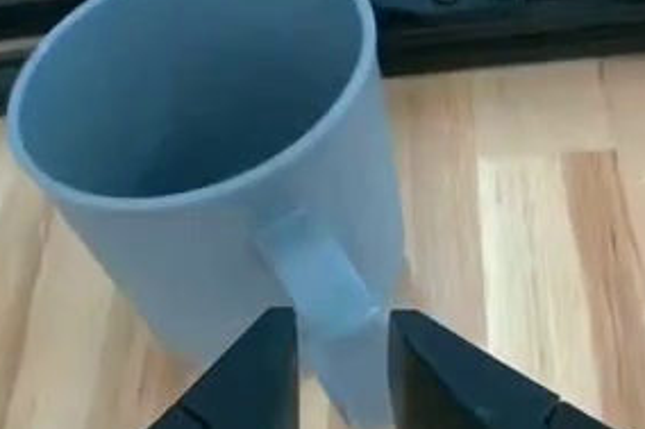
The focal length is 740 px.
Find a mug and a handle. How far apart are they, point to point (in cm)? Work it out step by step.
Mug: at (198, 116), depth ≈ 21.5 cm
Handle: at (341, 309), depth ≈ 13.9 cm
Difference in the image plane ≈ 5.8 cm
Depth difference = 21.5 - 13.9 = 7.6 cm
Distance = √(difference in the image plane² + depth difference²) = √(5.8² + 7.6²) = 9.6 cm
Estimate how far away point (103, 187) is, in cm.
19.6
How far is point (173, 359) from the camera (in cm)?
22.3
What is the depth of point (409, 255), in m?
0.228
